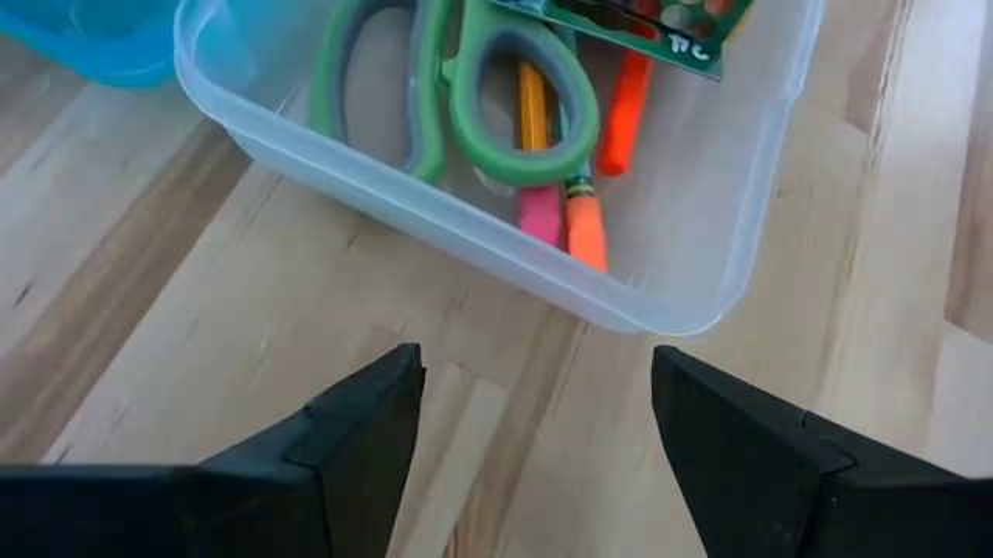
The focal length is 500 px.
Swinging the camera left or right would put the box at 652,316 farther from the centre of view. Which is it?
left
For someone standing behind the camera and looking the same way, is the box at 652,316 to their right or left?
right
